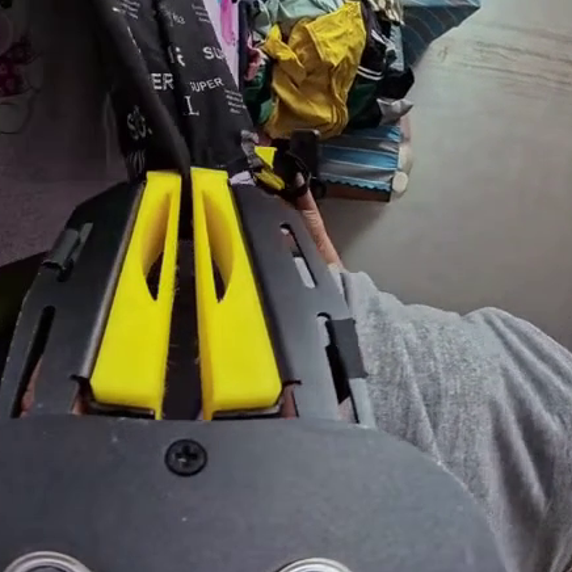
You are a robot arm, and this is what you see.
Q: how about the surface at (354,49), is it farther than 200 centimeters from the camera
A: no
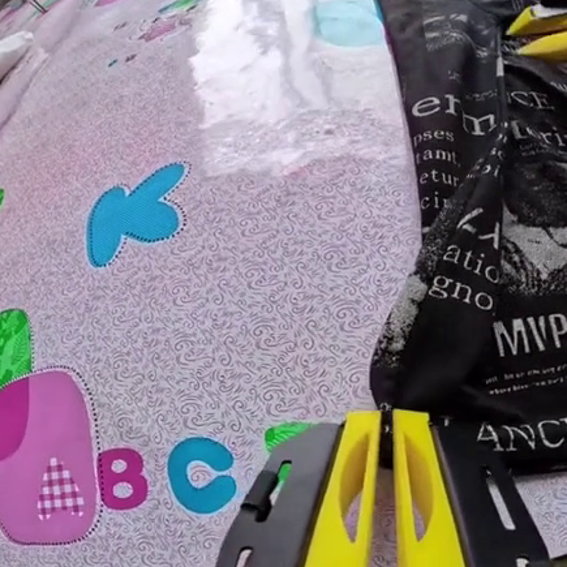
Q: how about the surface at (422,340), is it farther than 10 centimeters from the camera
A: yes
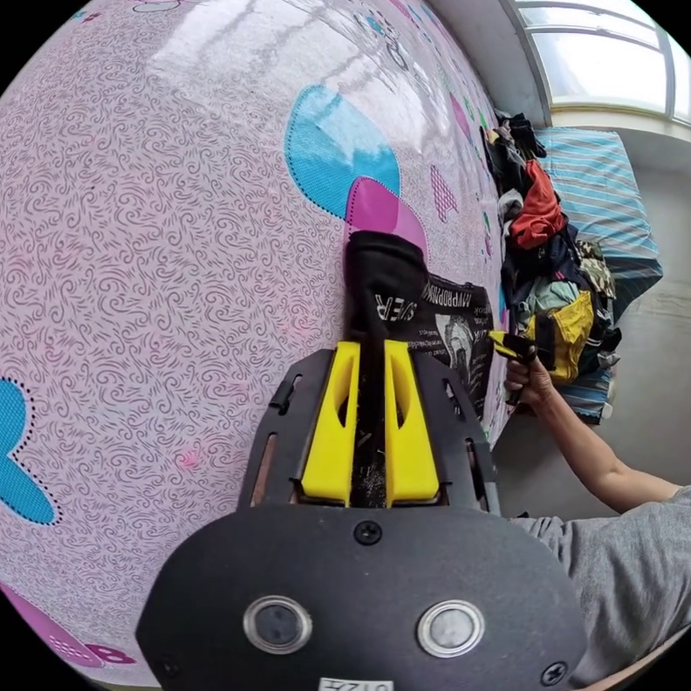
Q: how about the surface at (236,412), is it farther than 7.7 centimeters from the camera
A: yes
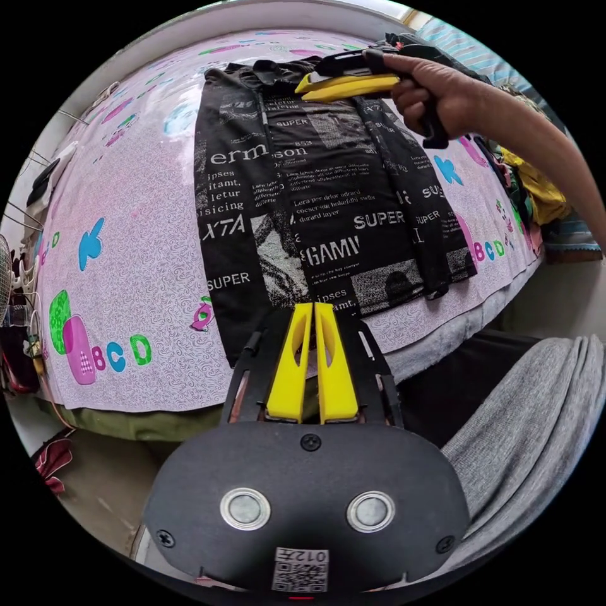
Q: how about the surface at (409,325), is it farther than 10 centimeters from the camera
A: yes
